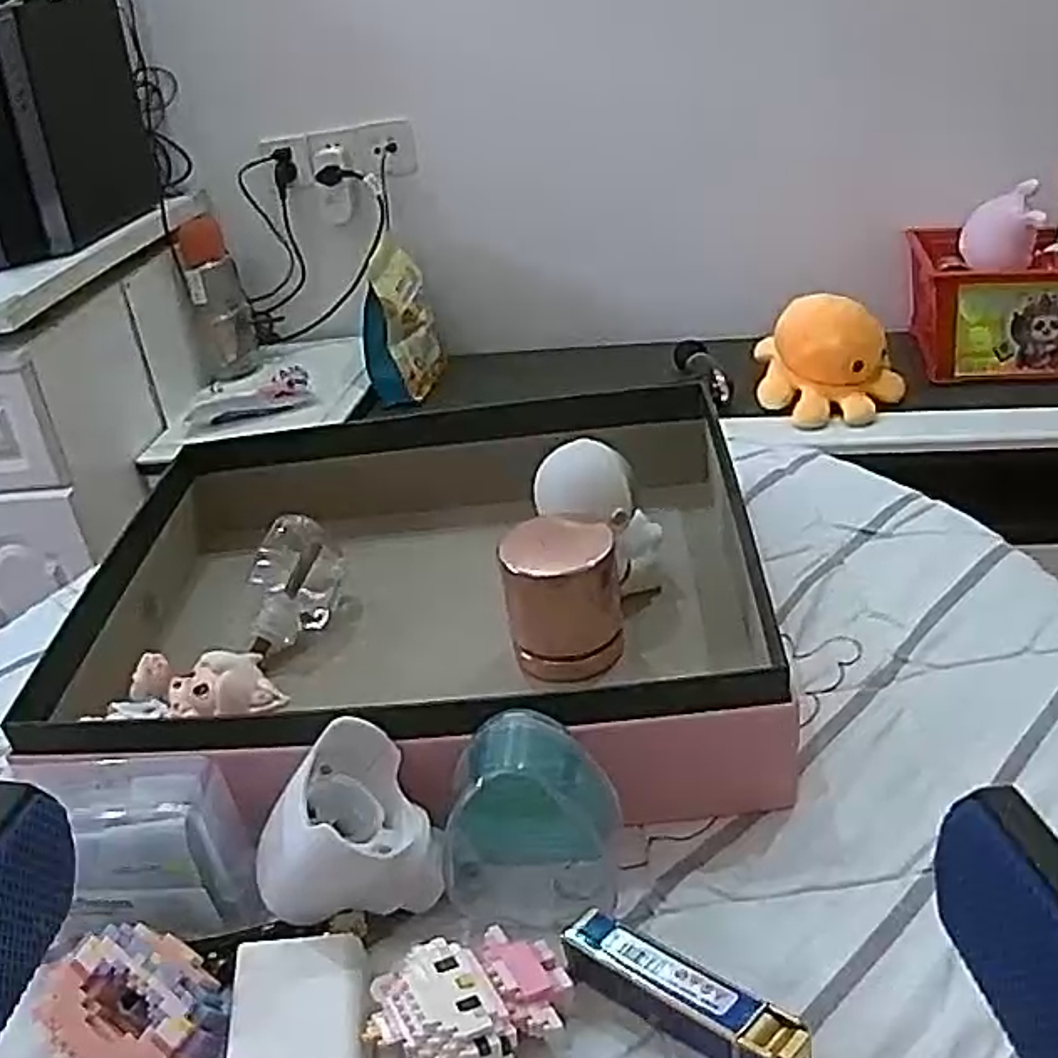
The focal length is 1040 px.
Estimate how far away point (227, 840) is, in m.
0.31
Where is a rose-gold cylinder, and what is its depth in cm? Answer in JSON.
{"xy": [564, 601], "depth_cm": 39.0}
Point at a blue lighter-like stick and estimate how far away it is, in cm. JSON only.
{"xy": [686, 991], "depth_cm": 25.6}
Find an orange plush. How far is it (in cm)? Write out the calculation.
Location: (829, 357)
Edges: (823, 292), (833, 422)
Size in the image = sqrt((833 - 823)^2 + (422 - 292)^2) = 130 px
Physical size: about 16.5 cm
Distance = focal length * physical size / size in the image = 1040 * 16.5 / 130 = 132.0 cm
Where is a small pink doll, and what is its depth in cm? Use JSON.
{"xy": [217, 684], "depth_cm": 37.8}
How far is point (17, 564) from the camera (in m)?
1.36
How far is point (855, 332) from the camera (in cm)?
122.4
